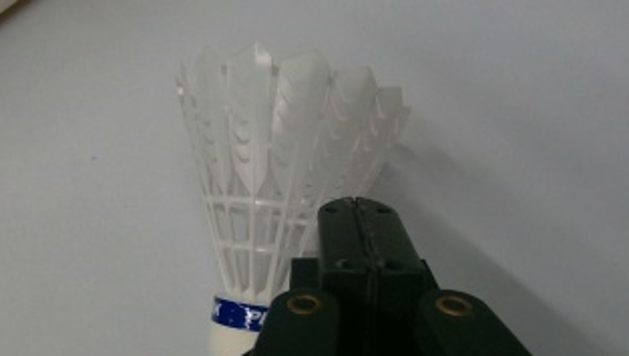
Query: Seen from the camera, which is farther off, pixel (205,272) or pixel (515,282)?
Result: pixel (205,272)
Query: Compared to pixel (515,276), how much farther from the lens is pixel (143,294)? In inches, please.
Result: 0.9 in
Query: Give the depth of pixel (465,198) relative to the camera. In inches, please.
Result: 5.1 in
